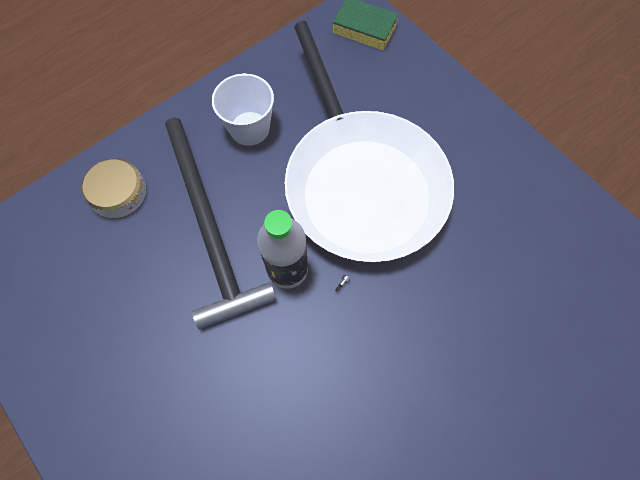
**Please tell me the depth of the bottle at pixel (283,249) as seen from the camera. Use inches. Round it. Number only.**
22

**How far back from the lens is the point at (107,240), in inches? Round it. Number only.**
28

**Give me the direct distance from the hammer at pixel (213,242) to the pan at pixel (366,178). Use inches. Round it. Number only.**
10

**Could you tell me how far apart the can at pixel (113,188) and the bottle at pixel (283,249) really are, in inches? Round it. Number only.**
12

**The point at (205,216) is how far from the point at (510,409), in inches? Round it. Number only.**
19

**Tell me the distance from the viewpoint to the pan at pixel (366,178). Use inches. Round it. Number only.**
29

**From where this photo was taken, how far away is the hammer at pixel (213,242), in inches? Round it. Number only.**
27

